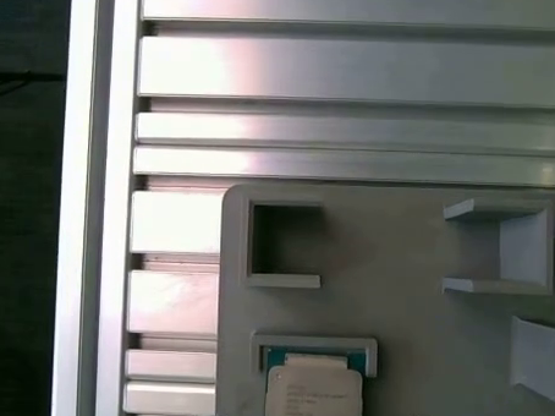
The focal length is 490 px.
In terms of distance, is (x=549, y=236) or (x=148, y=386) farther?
(x=148, y=386)

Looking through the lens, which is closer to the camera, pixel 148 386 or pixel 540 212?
pixel 540 212

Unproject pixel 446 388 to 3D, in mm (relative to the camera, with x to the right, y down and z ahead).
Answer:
(81, 86, 224)

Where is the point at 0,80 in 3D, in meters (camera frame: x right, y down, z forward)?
(-0.561, -0.258, 1.005)

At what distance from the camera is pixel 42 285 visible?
1.10 m

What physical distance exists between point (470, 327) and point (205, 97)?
0.17 metres

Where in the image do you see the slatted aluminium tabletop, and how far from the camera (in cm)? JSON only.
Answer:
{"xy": [386, 67], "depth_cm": 24.8}

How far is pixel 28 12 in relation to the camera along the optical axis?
3.894 feet

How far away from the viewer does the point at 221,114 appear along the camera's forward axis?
25.1 cm

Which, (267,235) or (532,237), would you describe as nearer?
(532,237)

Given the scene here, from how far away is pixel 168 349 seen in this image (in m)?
0.24

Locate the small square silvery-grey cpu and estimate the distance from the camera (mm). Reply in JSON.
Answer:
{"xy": [316, 404], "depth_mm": 211}

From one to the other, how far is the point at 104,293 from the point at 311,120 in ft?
0.45

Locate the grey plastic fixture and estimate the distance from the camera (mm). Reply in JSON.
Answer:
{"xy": [449, 337], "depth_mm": 227}

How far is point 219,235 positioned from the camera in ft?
0.80

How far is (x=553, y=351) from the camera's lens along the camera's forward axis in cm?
19.3

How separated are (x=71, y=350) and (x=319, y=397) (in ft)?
0.41

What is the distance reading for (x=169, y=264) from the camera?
0.810ft

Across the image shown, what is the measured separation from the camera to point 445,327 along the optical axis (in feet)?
0.75

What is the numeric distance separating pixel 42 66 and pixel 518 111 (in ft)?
3.87
